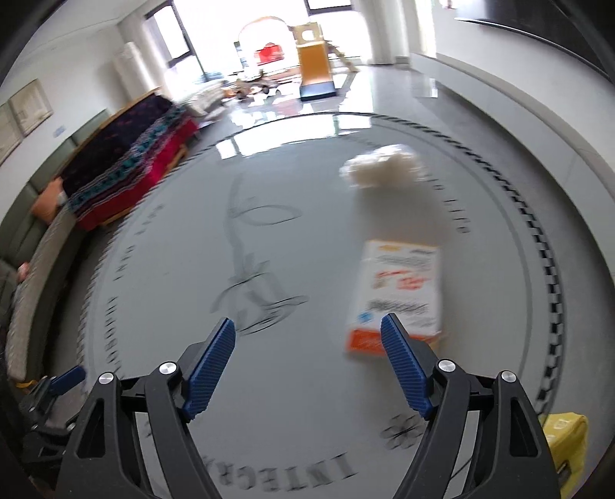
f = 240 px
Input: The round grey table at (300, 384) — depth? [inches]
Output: about 6.6 in
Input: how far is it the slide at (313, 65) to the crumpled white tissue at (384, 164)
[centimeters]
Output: about 240.7 cm
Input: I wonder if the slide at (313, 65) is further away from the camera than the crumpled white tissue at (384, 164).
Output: yes
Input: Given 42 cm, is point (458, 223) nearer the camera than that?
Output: yes
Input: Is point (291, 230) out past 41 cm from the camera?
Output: no
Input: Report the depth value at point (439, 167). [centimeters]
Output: about 27.4 cm
